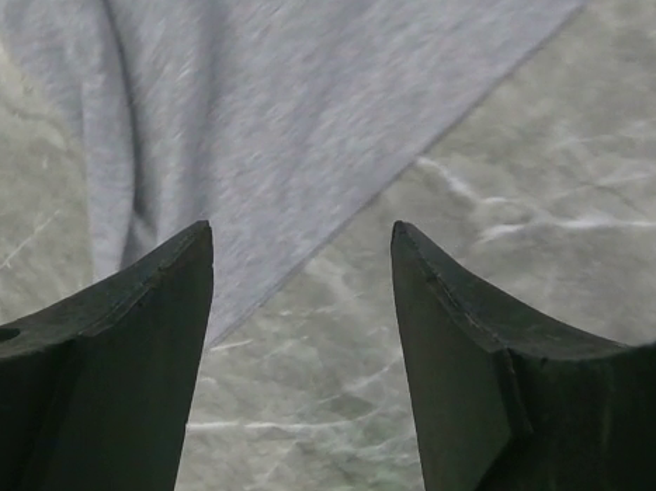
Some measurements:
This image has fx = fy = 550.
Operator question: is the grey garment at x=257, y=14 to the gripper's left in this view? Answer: yes
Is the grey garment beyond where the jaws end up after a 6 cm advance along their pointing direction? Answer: yes
